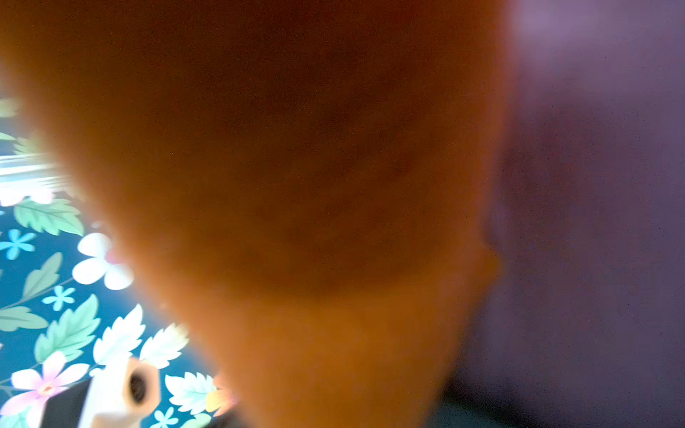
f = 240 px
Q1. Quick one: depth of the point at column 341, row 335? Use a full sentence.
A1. Seen from the camera, the point at column 341, row 335 lies at a depth of 60 mm.

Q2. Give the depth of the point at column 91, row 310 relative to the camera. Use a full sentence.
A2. The range from the camera to the point at column 91, row 310 is 318 mm.

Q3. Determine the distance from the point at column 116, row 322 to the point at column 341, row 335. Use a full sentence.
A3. The segment joining the point at column 116, row 322 and the point at column 341, row 335 has a length of 428 mm.

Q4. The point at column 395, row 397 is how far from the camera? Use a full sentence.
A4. In camera coordinates, the point at column 395, row 397 has a depth of 58 mm.

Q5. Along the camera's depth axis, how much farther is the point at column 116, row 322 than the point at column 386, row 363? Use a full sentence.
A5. Measured from the camera, the point at column 116, row 322 sits behind the point at column 386, row 363 by 268 mm.

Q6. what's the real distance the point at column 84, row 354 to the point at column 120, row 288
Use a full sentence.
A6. Going straight from the point at column 84, row 354 to the point at column 120, row 288 covers 77 mm.

